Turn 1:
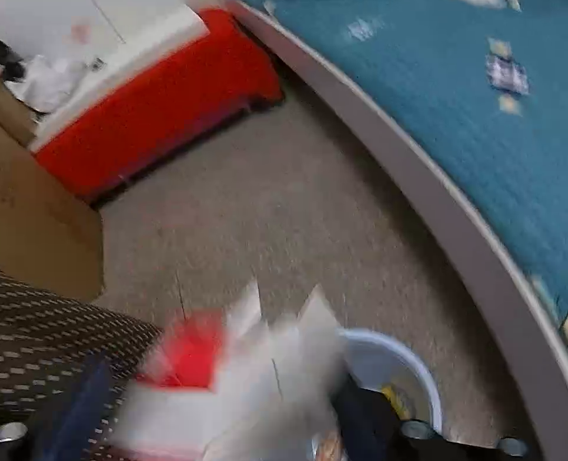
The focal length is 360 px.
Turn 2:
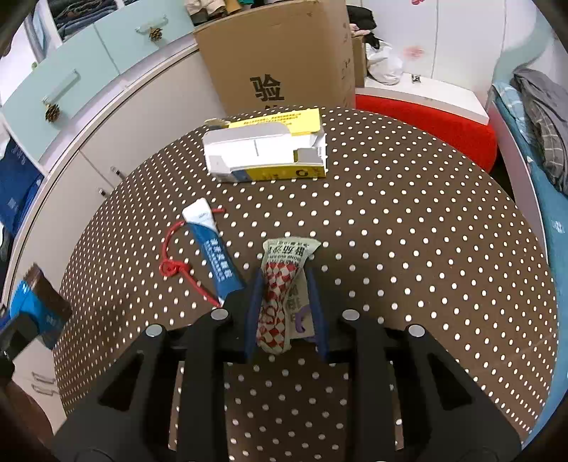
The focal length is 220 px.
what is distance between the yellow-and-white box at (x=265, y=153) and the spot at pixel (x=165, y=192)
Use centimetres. 12.8
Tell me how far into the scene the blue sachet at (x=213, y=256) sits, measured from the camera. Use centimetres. 13.8
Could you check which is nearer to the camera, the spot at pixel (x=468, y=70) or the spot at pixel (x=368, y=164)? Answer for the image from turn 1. spot at pixel (x=468, y=70)
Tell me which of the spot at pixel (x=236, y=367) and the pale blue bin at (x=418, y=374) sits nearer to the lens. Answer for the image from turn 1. spot at pixel (x=236, y=367)
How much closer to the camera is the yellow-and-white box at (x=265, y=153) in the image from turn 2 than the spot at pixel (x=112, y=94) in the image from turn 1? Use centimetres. 79.0
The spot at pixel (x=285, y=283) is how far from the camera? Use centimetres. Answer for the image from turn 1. 82.8
